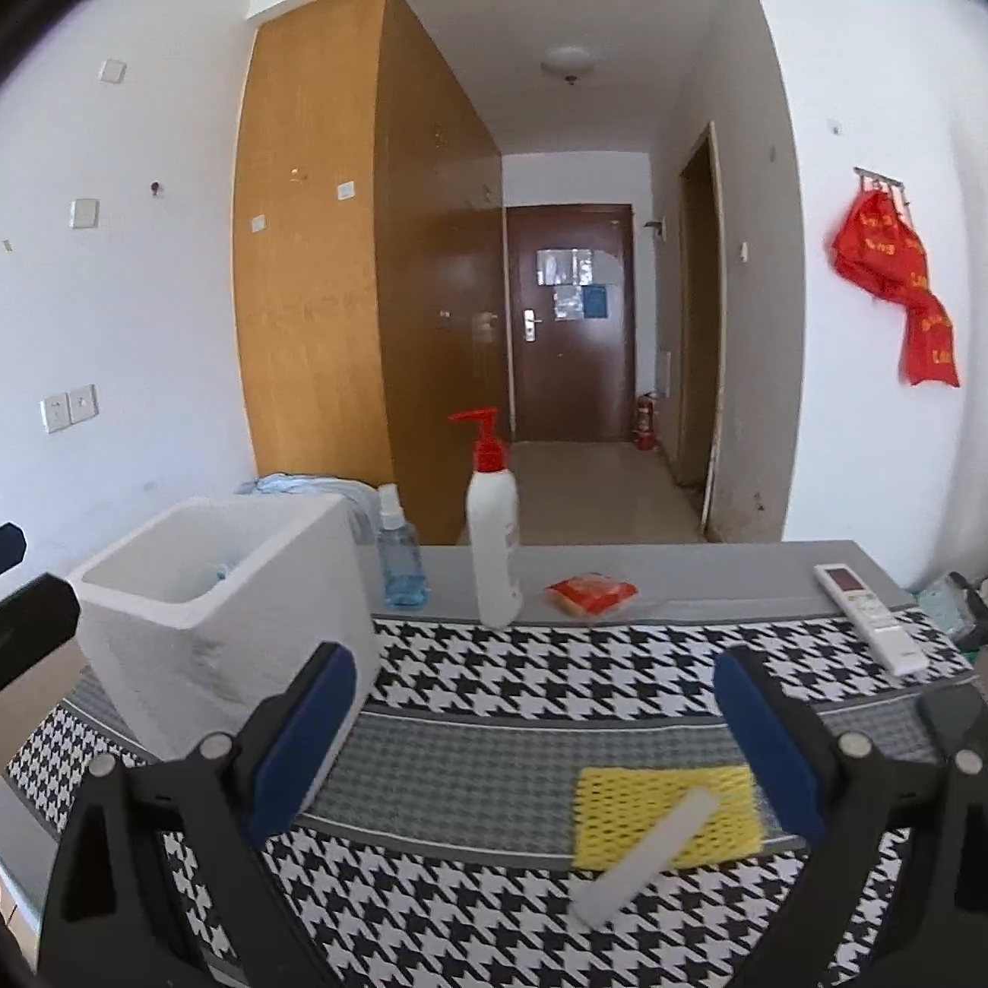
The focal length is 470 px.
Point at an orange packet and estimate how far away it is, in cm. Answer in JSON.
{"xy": [594, 593], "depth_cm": 43.6}
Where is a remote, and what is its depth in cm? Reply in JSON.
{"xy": [872, 616], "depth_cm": 35.9}
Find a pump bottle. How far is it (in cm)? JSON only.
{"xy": [495, 533], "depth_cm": 39.2}
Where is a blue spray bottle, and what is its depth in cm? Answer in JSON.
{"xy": [400, 555], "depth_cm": 44.7}
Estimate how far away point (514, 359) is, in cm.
369.4
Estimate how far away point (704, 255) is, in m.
2.234
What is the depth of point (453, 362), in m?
2.125
